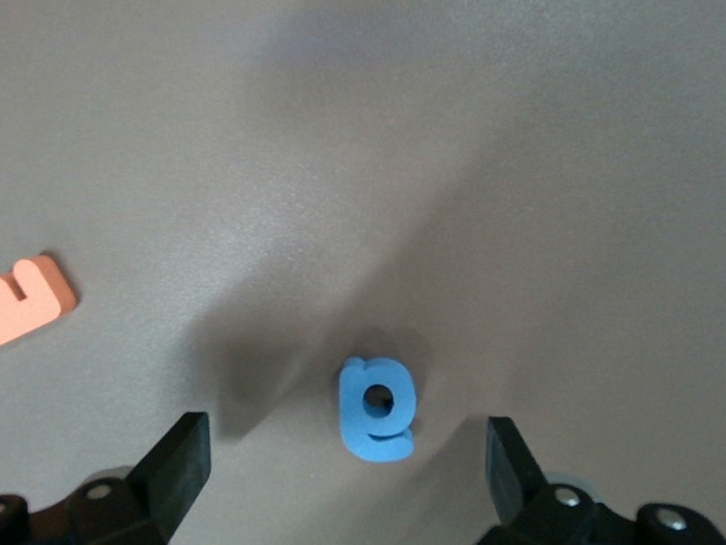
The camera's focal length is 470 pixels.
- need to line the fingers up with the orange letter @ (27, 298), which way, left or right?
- For alignment with the orange letter @ (27, 298), the direction of travel is left.
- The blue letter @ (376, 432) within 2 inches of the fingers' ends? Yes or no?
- yes
